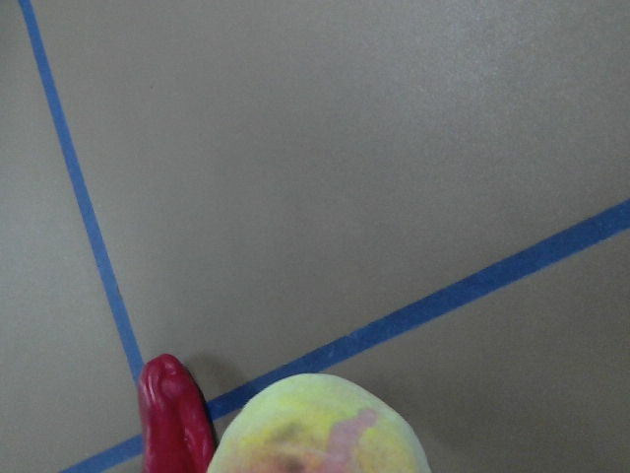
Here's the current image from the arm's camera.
Query: Which one's nearer, pixel 111,366 or pixel 342,351?
Result: Pixel 342,351.
Query: camera to pixel 280,266 distance pls
Result: ~9.0 inches.
Query: How far from pixel 342,351 is pixel 280,266?
Result: ~2.0 inches.
Query: What's the camera's distance to pixel 48,360?
Result: ~11.1 inches.
